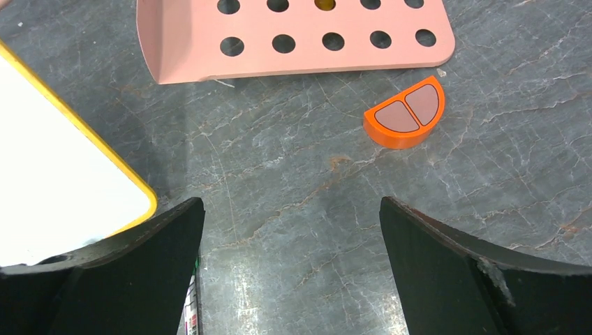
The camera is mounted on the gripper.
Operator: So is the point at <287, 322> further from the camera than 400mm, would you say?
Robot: No.
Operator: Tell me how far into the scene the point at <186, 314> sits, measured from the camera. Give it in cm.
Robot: Roughly 25.8cm.
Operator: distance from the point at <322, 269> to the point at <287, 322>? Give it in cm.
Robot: Roughly 5.1cm.
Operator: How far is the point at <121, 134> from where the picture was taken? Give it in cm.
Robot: Roughly 32.8cm.
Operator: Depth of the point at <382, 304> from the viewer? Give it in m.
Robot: Roughly 0.236m.
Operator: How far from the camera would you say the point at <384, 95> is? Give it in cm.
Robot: Roughly 27.8cm.
